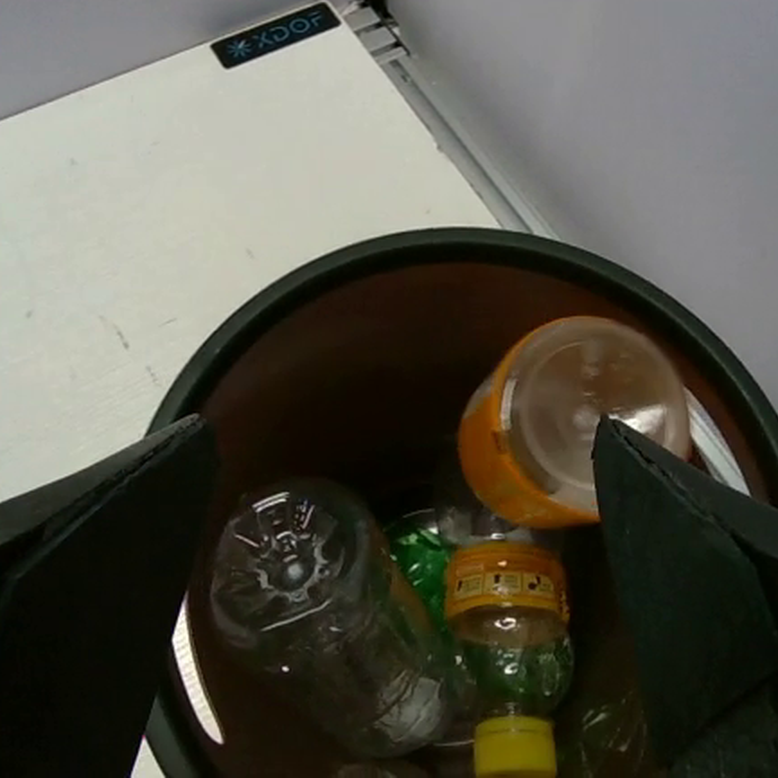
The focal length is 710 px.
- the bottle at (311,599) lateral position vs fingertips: Left by 3.2 centimeters
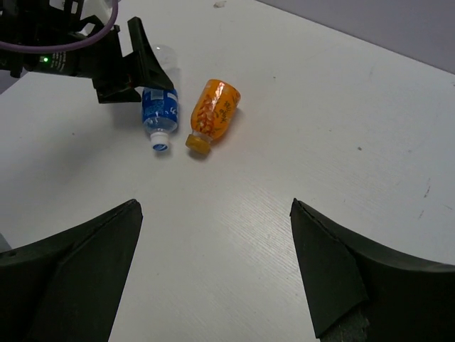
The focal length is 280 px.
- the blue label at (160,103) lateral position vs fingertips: Left by 11.0 centimeters
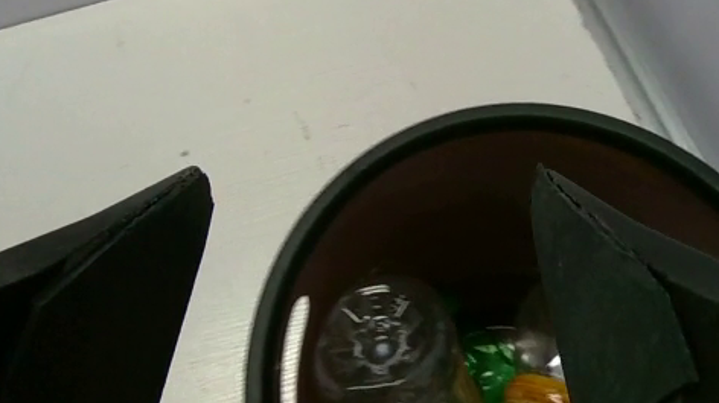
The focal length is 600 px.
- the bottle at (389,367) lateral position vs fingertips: Right by 0.4 centimeters
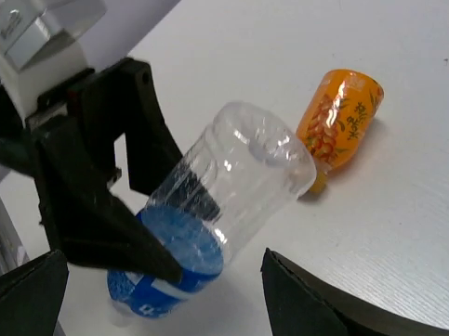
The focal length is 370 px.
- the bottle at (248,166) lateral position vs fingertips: Right by 4.2 centimeters
